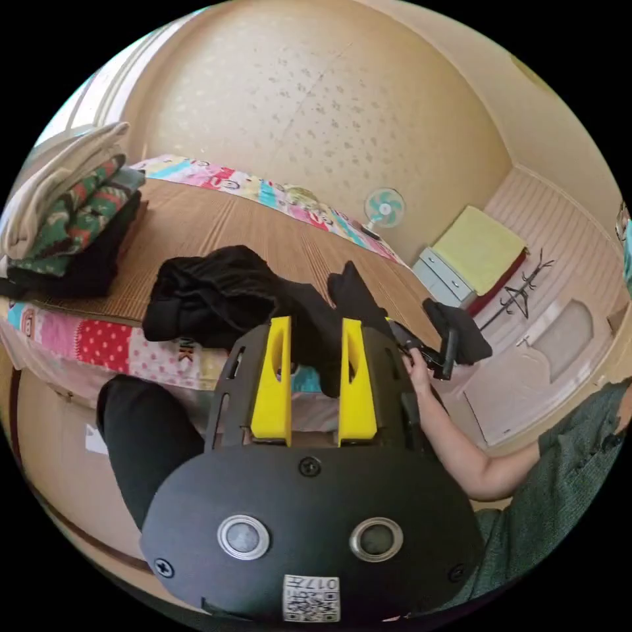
**Question:** From where the camera stands, is the surface at 276,187 or the surface at 428,178 closer?
**Answer:** the surface at 276,187

**Question:** Checking: how far is the surface at 274,427 from my camera right now?
**Answer:** roughly 6 centimetres

**Question:** What is the direct line distance between the surface at 274,427 and the surface at 276,187?
**Answer:** roughly 176 centimetres

**Question:** Camera distance of the surface at 260,417?
**Answer:** roughly 6 centimetres

**Question:** Check whether the surface at 355,205 lies at a greater depth than the surface at 276,168.
**Answer:** yes

**Question:** Depth reading at the surface at 478,256?
**Answer:** roughly 174 centimetres

**Question:** So how far is the surface at 276,168 from the surface at 260,417?
**Answer:** roughly 192 centimetres

**Question:** What's the as-the-crow-flies distance from the surface at 355,205 to the surface at 478,256?
**Answer:** roughly 168 centimetres

